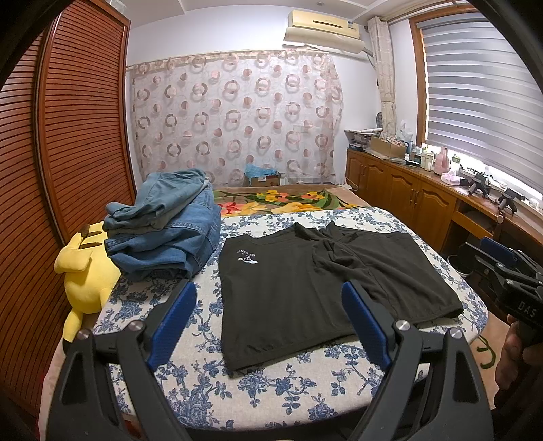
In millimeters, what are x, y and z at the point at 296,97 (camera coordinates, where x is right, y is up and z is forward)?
(278, 1341, 1885)

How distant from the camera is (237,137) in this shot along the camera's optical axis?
2.015 metres

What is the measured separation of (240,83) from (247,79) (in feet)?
0.289

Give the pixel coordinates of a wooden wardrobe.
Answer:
(61,135)

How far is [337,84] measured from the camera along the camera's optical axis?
1846 millimetres

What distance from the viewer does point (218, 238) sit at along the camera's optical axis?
0.442m

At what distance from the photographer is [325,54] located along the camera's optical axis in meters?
1.654

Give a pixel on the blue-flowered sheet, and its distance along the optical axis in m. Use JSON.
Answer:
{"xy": [272, 383], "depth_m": 0.182}

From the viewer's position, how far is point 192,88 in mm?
1673

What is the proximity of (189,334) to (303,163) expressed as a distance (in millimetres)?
2205

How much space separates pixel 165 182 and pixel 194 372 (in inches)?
14.43

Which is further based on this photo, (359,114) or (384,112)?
(359,114)

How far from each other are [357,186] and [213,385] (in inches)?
92.01

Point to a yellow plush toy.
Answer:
[87, 271]

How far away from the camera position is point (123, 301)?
273mm

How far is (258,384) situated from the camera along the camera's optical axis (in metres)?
0.181

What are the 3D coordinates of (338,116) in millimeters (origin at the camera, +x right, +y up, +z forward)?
(770, 1222, 2027)

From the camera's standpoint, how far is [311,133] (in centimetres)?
207.9

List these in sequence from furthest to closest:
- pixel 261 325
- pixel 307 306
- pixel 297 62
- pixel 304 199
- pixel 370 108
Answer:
1. pixel 370 108
2. pixel 297 62
3. pixel 304 199
4. pixel 307 306
5. pixel 261 325

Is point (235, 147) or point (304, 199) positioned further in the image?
point (235, 147)
